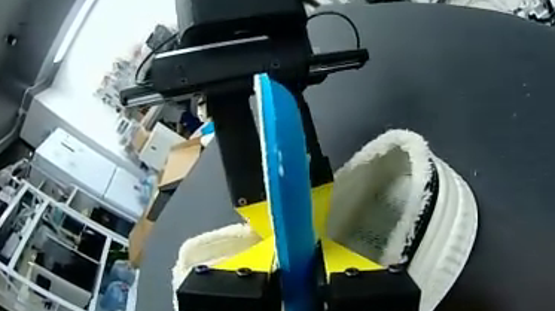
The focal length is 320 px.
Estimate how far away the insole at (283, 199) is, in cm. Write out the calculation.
True size ≈ 1.3 cm
Opposite edges: (268, 201), (309, 197)
Size in the image = √((309 − 268)² + (201 − 197)²) = 41 px
Distance = focal length × true size / size in the image = 320 × 1.3 / 41 = 10.1 cm
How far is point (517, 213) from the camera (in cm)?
12.4
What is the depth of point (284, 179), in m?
0.093
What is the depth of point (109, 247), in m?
2.925
